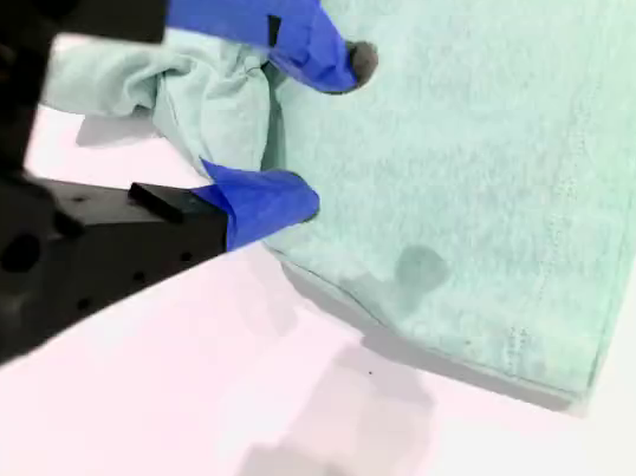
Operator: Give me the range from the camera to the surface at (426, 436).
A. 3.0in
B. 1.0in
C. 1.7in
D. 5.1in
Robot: D. 5.1in
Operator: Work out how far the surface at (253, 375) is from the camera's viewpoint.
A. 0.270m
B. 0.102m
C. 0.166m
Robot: C. 0.166m
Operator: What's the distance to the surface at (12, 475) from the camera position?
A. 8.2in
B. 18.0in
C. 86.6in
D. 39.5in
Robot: A. 8.2in
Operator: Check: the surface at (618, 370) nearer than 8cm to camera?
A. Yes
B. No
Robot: B. No
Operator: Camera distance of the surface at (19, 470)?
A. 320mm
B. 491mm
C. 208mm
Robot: C. 208mm
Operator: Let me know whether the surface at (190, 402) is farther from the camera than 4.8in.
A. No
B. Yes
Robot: B. Yes
